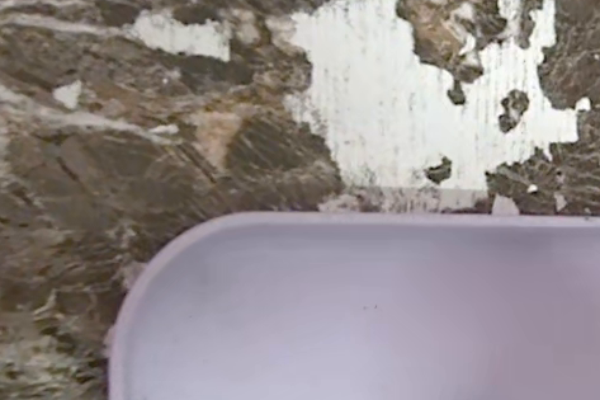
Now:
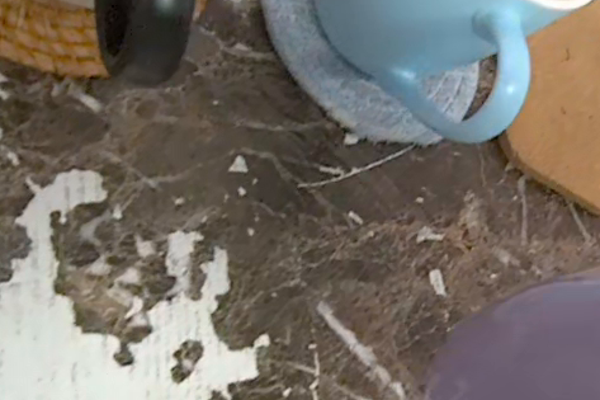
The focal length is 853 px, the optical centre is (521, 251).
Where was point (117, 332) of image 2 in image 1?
[451, 67]
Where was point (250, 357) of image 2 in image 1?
[571, 119]
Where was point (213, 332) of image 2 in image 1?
[538, 85]
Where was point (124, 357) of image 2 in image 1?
[457, 96]
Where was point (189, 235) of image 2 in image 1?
out of view
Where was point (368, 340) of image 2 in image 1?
out of view
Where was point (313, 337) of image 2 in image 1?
out of view
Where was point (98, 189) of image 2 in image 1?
out of view
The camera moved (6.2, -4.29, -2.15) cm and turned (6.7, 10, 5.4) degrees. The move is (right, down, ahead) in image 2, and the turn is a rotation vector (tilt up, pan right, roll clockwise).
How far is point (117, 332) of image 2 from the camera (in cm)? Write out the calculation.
Same point in image 1: (451, 67)
Lens distortion: small, but non-square pixels can throw off triangulation
Estimated depth ≈ 28.1 cm
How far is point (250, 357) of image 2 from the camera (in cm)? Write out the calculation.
Same point in image 1: (571, 119)
Lens distortion: small, but non-square pixels can throw off triangulation
Estimated depth ≈ 30.9 cm
